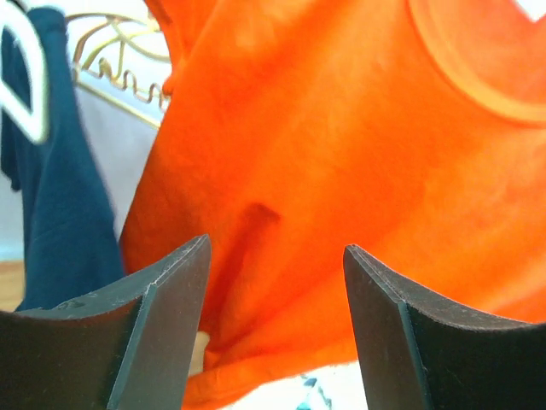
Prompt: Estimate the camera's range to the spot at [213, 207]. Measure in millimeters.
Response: Roughly 311 mm.

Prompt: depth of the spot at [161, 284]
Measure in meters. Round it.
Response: 0.09 m.

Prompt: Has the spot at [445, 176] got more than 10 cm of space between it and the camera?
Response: Yes.

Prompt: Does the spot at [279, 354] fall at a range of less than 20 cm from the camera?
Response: No.

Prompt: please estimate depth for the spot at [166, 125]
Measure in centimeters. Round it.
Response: It's about 31 cm away.

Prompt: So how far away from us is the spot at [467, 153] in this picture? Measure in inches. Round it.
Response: Somewhere near 9 in.

